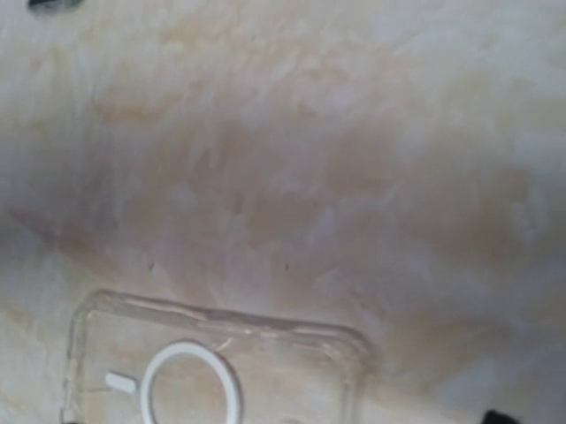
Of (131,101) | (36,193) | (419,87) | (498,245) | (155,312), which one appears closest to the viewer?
(498,245)

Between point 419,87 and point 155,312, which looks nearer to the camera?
point 419,87

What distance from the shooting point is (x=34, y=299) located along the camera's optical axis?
254 mm

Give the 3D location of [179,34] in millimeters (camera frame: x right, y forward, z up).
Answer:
(-58, 249, 103)

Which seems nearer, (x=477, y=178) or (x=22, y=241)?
(x=477, y=178)

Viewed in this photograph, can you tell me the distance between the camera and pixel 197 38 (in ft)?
0.792

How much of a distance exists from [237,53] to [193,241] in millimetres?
99

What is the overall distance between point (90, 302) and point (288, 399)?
0.406ft

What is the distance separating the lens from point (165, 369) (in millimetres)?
201

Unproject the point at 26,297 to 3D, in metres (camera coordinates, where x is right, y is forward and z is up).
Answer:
(-0.157, 0.257, -0.053)

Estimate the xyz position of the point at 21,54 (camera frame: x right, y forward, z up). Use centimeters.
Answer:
(-21.3, 33.3, 13.1)

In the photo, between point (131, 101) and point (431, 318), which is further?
point (131, 101)

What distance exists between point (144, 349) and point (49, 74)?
218mm

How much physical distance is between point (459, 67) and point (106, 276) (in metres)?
0.199

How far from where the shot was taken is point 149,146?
237mm

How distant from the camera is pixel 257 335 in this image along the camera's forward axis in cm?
18.5

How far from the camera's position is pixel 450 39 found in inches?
6.96

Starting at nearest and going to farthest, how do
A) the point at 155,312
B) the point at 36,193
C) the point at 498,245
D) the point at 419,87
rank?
the point at 498,245 < the point at 419,87 < the point at 155,312 < the point at 36,193

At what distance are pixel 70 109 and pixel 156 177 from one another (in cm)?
10.3

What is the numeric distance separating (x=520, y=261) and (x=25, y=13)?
1.374ft

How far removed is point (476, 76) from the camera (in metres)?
0.169

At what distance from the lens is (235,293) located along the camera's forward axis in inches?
7.64

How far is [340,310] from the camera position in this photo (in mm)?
173
